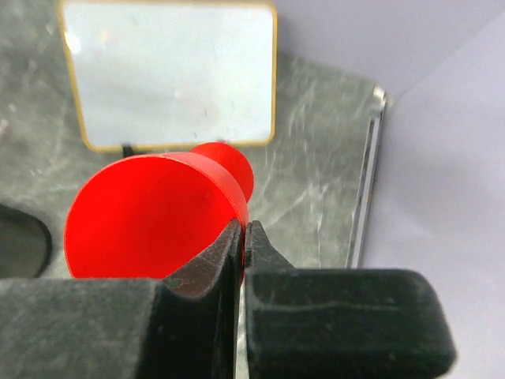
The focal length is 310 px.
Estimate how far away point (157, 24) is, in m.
0.432
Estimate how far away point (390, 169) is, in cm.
55.0
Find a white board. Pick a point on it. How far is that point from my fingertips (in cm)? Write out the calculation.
Where the fingertips would meet: at (251, 222), depth ≈ 14.9 cm
White board: at (167, 74), depth ≈ 45.8 cm
Forward = object depth - fingertip depth = 45.8 - 14.9 = 30.9 cm
Right of the fingertips ≈ -13.2 cm
Down from the fingertips ≈ -18.4 cm
Distance = √(forward² + right² + down²) = √(30.9² + (-13.2)² + (-18.4)²) = 38.3 cm
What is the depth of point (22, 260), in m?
0.438
